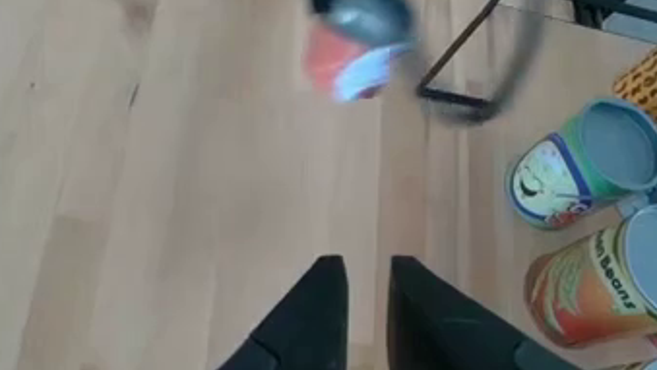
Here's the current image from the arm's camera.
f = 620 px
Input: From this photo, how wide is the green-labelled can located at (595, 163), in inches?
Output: 2.3 inches
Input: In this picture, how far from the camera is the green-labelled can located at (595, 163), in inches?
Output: 15.0 inches
